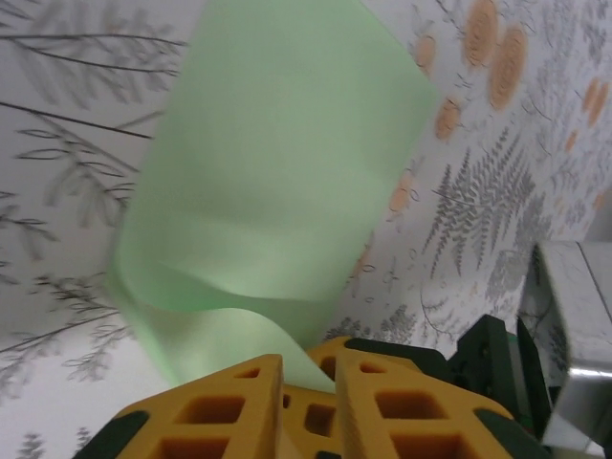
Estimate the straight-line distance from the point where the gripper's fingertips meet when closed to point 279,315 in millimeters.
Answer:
51

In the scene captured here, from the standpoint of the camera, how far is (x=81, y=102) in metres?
0.08

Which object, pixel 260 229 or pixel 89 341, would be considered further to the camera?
pixel 260 229

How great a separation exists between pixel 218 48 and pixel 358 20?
5.1cm

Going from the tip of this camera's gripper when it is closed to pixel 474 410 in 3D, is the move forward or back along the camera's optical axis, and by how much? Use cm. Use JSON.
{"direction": "back", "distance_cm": 3.1}

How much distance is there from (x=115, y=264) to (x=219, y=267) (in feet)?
0.10

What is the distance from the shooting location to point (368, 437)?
0.06 metres

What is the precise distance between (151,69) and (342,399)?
0.08m

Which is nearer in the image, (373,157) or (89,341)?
(89,341)

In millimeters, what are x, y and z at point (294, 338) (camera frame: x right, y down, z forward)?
(-3, 45, 154)

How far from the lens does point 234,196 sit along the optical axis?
11.0 centimetres

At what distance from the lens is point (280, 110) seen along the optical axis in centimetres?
11.0

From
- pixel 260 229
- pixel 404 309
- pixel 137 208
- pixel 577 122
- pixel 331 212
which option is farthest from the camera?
pixel 577 122

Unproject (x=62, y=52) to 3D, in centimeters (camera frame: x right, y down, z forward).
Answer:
(-4.6, -3.4, 7.2)

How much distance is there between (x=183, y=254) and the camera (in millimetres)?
105

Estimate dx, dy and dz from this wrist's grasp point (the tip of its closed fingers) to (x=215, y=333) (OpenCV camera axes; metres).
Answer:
(-0.030, -0.001, 0.028)

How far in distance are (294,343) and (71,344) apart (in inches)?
2.87

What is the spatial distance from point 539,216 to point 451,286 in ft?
0.50

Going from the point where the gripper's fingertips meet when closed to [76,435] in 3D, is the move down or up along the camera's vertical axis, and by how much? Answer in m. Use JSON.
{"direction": "down", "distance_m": 0.022}

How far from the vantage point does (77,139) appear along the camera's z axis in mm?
78

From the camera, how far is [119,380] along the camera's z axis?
106 mm

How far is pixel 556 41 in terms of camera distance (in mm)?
225

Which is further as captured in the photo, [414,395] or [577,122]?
[577,122]

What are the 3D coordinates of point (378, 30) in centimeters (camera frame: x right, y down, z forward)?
(2.5, -6.6, 12.4)

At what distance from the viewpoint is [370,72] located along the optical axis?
0.13m

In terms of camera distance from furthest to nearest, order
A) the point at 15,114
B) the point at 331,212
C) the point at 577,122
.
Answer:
the point at 577,122, the point at 331,212, the point at 15,114

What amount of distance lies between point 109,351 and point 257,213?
5.6cm
